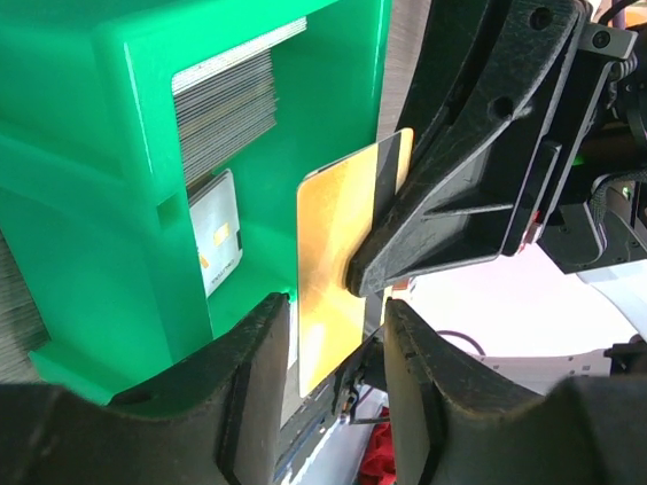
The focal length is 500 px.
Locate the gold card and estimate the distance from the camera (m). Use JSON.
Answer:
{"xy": [337, 249], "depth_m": 0.154}

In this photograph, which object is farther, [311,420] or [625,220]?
[311,420]

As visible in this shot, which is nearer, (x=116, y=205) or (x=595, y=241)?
(x=116, y=205)

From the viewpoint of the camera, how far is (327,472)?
0.72 meters

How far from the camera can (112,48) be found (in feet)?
0.25

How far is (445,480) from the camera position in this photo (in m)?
0.06

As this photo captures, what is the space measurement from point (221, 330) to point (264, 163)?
3.11 inches

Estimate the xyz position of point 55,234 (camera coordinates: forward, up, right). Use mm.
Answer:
(132, 2, -70)

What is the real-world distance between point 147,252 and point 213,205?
0.402ft

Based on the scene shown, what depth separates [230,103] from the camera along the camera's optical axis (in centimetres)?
16.6

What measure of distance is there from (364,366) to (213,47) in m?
0.62

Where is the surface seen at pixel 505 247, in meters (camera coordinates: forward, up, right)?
(0.202, -0.002, 0.075)

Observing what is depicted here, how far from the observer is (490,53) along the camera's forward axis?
179mm

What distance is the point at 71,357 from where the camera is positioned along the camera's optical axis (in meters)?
0.17

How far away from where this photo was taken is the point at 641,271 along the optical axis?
0.30m

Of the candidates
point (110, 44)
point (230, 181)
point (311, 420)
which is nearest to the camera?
point (110, 44)

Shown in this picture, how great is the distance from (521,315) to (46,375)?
867mm

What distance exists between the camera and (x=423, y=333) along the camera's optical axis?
0.343 feet
